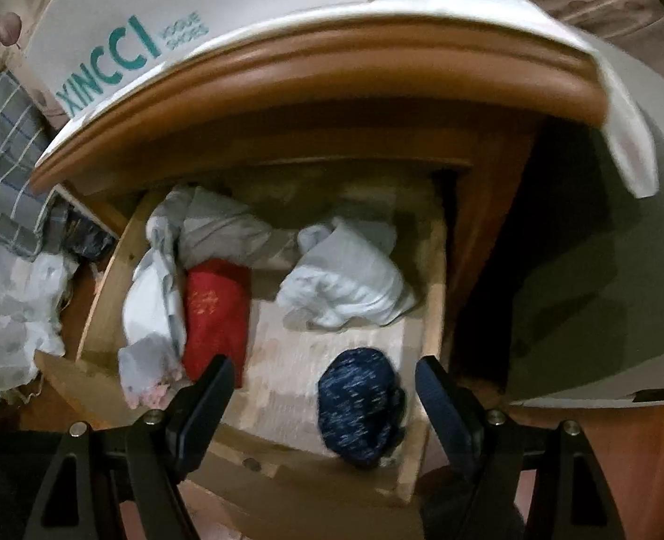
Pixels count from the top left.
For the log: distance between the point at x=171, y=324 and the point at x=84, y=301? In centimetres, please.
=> 95.2 centimetres
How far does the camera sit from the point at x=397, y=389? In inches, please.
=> 7.3 inches
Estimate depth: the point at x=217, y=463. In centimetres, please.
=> 14.4 centimetres
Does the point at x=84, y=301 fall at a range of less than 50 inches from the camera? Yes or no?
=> Yes
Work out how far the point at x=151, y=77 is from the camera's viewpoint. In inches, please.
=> 3.7 inches
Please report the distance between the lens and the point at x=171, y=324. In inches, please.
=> 8.3 inches
